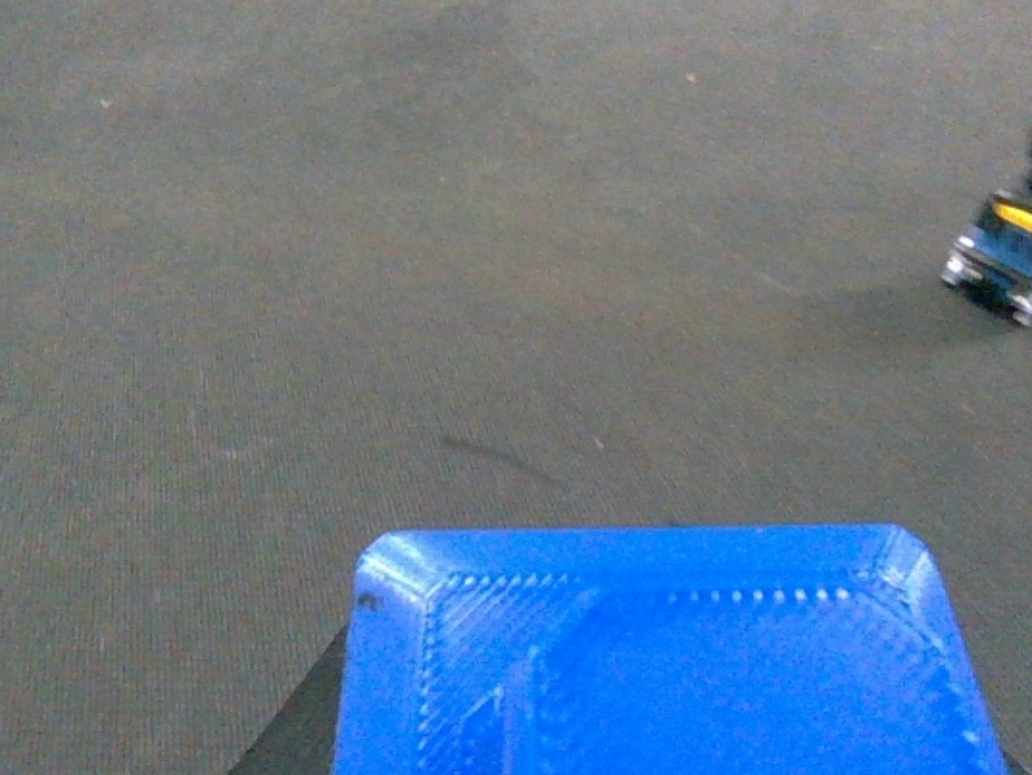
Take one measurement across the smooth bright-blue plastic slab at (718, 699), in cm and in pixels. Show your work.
Actual size ≈ 5.3 cm
Opposite edges: (343, 699), (981, 699)
Apparent size = 981 - 343 = 638 px
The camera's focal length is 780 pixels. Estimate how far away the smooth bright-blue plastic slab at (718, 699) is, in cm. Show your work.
Distance from the camera = focal length * actual size / apparent size = 780 * 5.3 / 638 = 6.5 cm
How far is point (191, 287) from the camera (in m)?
0.280
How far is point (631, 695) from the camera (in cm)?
6.3
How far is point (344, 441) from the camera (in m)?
0.231
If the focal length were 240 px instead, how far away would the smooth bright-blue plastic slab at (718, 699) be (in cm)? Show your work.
Distance from the camera = focal length * actual size / apparent size = 240 * 5.3 / 638 = 2.0 cm
